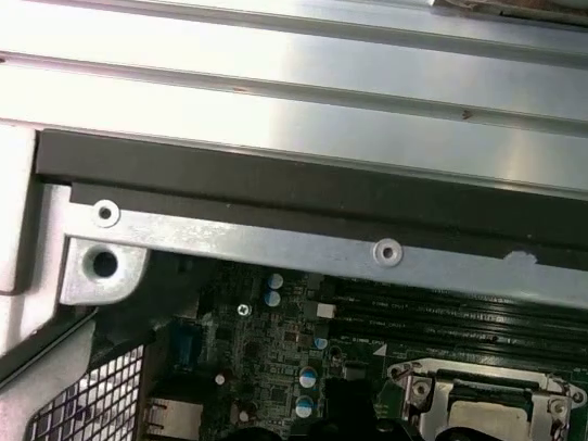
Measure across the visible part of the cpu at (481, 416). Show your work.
Real size ~ 4.0 cm
Edges: (450, 408), (528, 430)
Apparent size = sqrt((528 - 450)**2 + (430 - 408)**2) = 81 px
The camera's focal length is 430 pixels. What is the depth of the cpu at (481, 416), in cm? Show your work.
Depth = focal length * real size / apparent size = 430 * 4.0 / 81 = 21.2 cm
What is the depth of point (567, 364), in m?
0.217
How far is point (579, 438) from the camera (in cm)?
21.8
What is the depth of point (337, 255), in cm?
7.5
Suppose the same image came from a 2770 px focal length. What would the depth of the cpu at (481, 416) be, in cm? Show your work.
Depth = focal length * real size / apparent size = 2770 * 4.0 / 81 = 136.8 cm
